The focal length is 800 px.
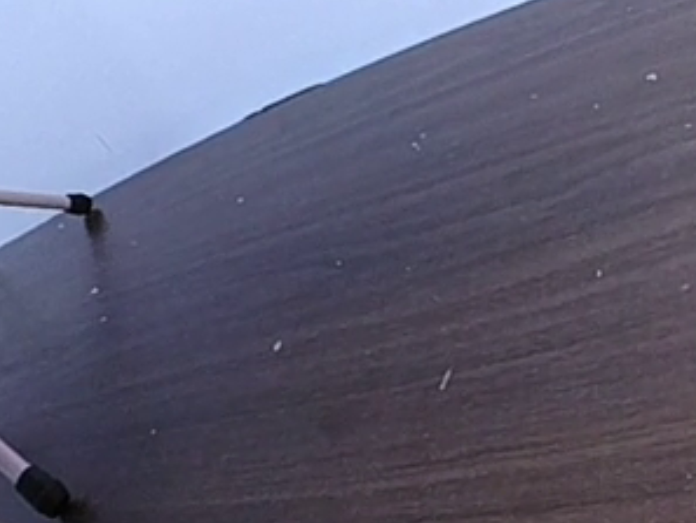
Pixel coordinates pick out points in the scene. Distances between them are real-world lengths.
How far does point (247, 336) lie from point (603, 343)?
0.195m

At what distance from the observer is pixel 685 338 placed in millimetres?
243

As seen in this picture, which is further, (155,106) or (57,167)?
(57,167)

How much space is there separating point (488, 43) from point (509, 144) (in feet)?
0.449

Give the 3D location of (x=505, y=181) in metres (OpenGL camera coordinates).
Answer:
(0.073, 0.038, -0.369)

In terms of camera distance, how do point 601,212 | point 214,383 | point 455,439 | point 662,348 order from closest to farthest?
point 662,348
point 455,439
point 601,212
point 214,383

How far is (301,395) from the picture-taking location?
0.341m

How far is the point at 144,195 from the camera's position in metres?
0.668

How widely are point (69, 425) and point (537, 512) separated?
0.315 m

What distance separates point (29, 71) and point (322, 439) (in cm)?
55.0

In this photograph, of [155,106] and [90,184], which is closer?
[155,106]

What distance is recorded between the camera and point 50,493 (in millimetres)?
379

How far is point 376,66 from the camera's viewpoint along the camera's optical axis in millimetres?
581

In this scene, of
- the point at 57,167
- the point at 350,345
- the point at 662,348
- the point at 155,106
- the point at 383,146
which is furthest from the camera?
the point at 57,167

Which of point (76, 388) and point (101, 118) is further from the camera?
point (101, 118)

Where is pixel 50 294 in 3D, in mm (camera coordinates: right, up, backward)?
(-249, -24, -637)

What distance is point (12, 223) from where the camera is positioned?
2.804 feet

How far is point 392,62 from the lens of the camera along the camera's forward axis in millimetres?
566

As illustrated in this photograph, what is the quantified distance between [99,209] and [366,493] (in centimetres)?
51.8

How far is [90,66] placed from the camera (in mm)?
683

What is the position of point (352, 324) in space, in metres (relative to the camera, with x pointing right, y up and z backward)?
(0.002, -0.028, -0.355)

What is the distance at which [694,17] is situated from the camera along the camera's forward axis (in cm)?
38.9

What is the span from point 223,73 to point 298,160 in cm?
16.7
